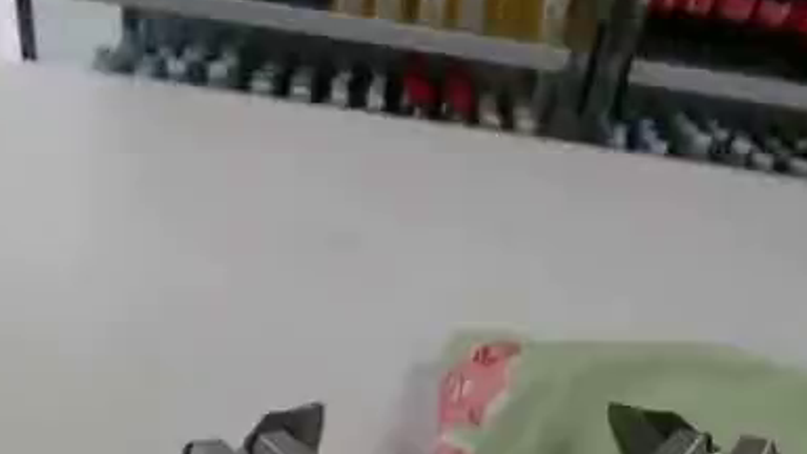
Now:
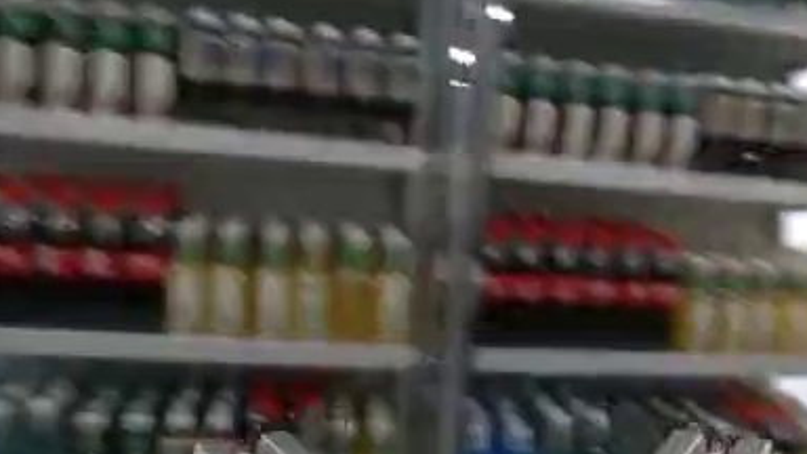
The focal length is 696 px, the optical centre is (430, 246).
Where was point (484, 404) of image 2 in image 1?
[627, 116]
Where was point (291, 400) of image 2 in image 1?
[440, 91]
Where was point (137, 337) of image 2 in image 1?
[303, 12]
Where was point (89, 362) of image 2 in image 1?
[257, 32]
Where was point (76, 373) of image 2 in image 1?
[246, 41]
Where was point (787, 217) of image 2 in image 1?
out of view
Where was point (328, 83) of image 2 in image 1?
out of view
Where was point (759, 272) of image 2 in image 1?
out of view
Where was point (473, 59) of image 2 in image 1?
out of view
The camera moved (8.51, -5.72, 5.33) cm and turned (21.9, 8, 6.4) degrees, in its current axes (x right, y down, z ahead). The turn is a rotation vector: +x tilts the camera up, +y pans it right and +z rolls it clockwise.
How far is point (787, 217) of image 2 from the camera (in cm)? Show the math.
Match in image 1: out of view, so can't triangulate
Depth ≈ 181.0 cm
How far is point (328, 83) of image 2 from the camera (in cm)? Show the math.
Match in image 1: out of view, so can't triangulate
Depth ≈ 125.5 cm
